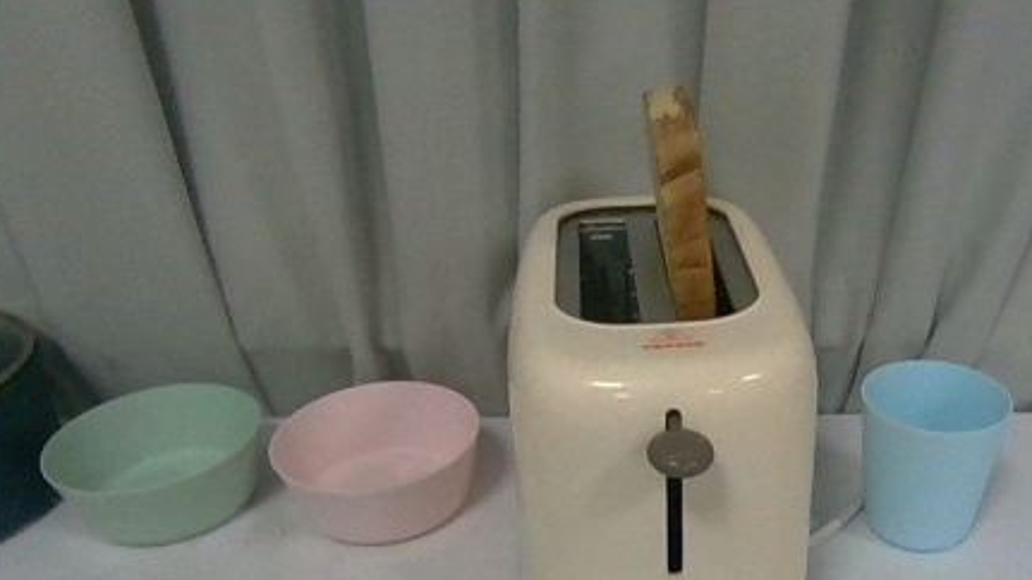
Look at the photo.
**Would a rightward swipe starting at the cream toaster, as seen by the camera, head toward the light blue cup?
(1) no
(2) yes**
2

**From the camera's view, would pushing the light blue cup on its right side make it slide toward the cream toaster?
(1) no
(2) yes**
2

